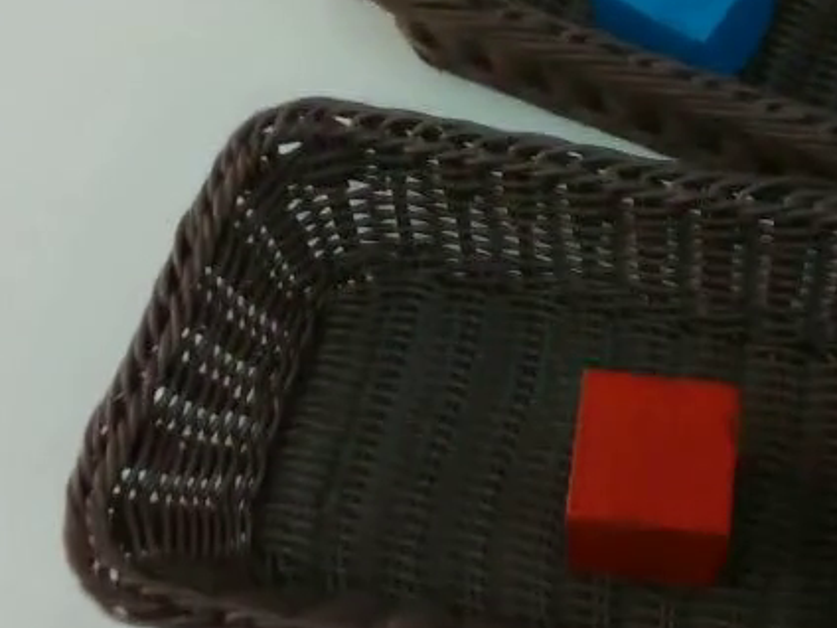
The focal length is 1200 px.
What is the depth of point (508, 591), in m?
0.397
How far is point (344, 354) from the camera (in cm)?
43.3
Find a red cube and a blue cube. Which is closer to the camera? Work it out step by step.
Red cube: at (658, 437), depth ≈ 36.2 cm
Blue cube: at (697, 12), depth ≈ 41.9 cm
Depths: 36.2 < 41.9
Answer: red cube
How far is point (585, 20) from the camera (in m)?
0.484
